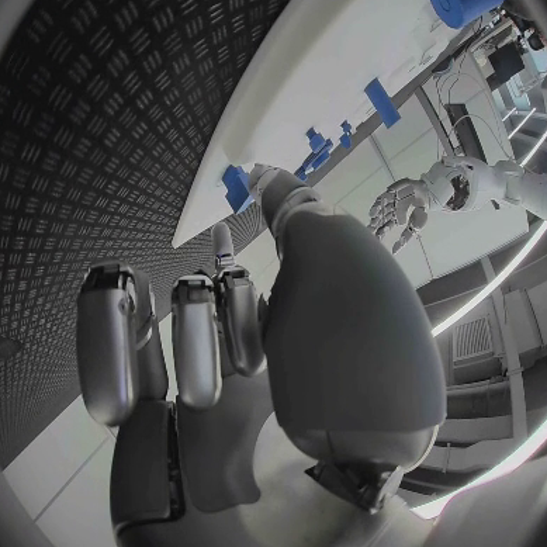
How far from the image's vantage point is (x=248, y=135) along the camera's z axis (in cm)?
9.2

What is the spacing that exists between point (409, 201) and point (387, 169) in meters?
1.185

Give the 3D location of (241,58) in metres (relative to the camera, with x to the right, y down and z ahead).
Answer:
(-0.015, -0.076, 0.062)

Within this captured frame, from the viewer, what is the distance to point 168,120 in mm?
63

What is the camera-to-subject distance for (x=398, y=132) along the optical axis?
107.1 cm

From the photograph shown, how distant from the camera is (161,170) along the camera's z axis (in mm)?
86

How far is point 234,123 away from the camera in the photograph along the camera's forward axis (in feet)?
0.289

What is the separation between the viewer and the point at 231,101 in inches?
3.17

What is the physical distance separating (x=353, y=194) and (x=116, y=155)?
1.614 meters

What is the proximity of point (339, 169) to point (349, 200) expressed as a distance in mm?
220

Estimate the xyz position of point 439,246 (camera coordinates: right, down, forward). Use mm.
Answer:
(1383, -159, 1215)

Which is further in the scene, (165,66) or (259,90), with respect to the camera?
(259,90)

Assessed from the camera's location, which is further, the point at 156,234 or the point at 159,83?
the point at 156,234

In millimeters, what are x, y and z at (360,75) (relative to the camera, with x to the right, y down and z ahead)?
(64, -115, 99)

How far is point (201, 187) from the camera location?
126mm

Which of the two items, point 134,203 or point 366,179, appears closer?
point 134,203

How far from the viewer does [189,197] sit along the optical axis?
0.130 meters

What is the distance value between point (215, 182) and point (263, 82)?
0.078 metres

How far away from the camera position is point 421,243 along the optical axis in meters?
1.277

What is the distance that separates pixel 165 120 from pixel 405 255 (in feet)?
5.672

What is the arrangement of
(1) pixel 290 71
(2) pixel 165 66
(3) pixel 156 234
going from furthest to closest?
(3) pixel 156 234 > (1) pixel 290 71 > (2) pixel 165 66

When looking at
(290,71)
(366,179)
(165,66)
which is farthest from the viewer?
(366,179)

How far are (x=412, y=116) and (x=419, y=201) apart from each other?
46.63 inches
